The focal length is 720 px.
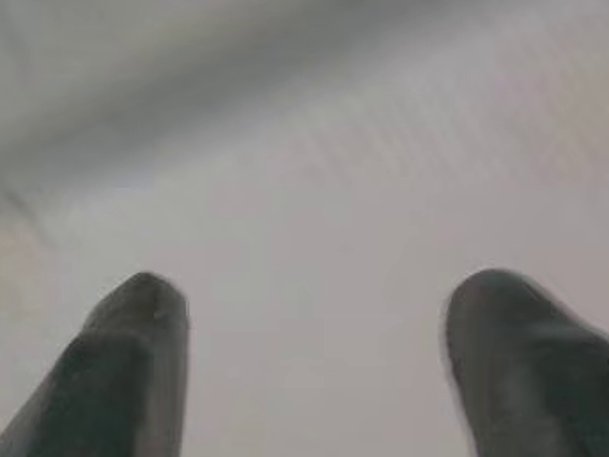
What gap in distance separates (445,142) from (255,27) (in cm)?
4.3

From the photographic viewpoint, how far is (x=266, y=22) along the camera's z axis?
137 mm

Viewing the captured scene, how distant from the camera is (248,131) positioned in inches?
6.19

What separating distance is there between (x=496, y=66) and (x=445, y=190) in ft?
0.094

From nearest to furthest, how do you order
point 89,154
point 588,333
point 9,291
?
point 588,333 < point 89,154 < point 9,291

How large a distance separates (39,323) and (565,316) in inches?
7.67

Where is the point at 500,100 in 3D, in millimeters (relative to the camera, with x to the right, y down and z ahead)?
(35, -23, 133)

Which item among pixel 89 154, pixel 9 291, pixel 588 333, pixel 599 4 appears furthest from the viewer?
pixel 9 291

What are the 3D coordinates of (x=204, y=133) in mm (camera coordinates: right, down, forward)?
(-22, -21, 162)

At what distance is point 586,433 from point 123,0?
0.119m

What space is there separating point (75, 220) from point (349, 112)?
0.300 ft

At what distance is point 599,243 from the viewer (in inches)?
5.64

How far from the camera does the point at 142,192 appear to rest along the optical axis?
180 mm

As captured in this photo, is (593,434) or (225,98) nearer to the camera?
(593,434)

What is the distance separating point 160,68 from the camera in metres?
0.152

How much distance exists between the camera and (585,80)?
126 millimetres

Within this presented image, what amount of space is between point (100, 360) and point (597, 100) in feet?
0.319

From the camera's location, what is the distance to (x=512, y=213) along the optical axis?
0.146m

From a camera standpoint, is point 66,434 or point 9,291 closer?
point 66,434

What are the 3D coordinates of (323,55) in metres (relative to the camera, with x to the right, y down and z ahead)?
(0.003, -0.033, 0.139)

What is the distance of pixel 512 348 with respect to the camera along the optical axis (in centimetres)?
8.0

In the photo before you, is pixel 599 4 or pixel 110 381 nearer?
pixel 110 381

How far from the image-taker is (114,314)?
83 mm
